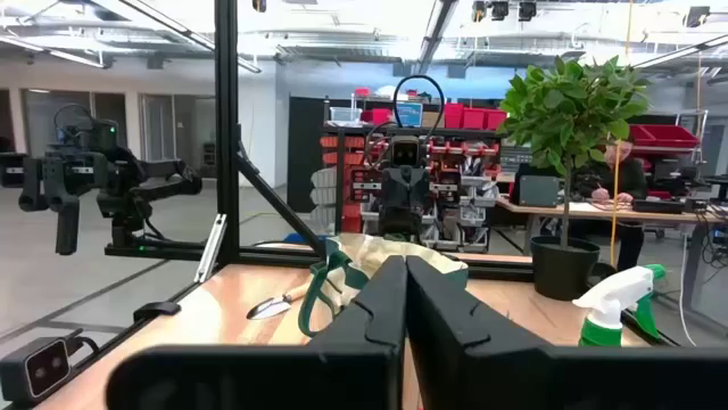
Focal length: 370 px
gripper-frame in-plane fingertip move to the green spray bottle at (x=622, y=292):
right 21.8 cm; down 12.9 cm
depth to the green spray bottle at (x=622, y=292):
32.3 cm
